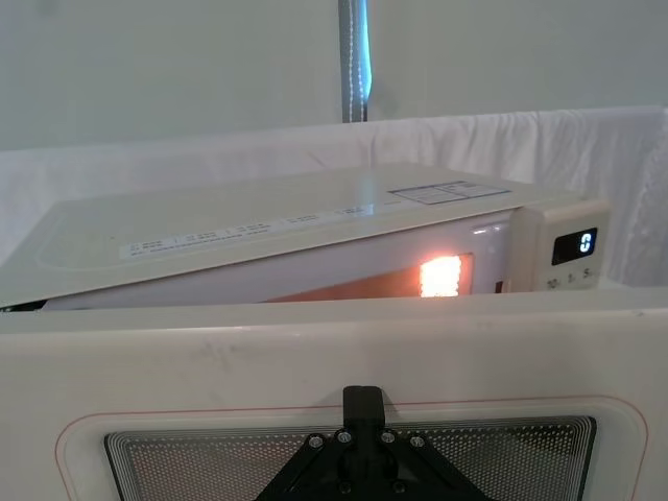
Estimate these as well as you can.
Give me the depth of pixel (617, 276). (Unit: m) Tell me briefly.

Somewhere near 1.011 m.

Find the distance between pixel (592, 166) and the camera. (Unit: m) Tell me briefly.

Roughly 0.850 m from the viewpoint.

So how far away from us is pixel (169, 291) in this picture (m)? Answer in a sentence.

I'd estimate 0.214 m.

Can you tell how far pixel (510, 261) is from the camera (m)? Answer in a sentence.

Its depth is about 0.330 m.

Which is nearest the camera out of pixel (485, 457) and pixel (342, 42)? Tell me briefly.

Pixel (485, 457).

Estimate the real-world distance between pixel (617, 276) and pixel (342, 42). (Unit: m) Tell me briefly.

Looks like 0.853 m.

Is pixel (450, 112) in excess of 0.5 m from the lens? Answer yes or no.

yes

Tell me how far it is between pixel (450, 112) and pixel (510, 261). (Unit: m) Tell me briefly.

Estimated: 0.721 m.

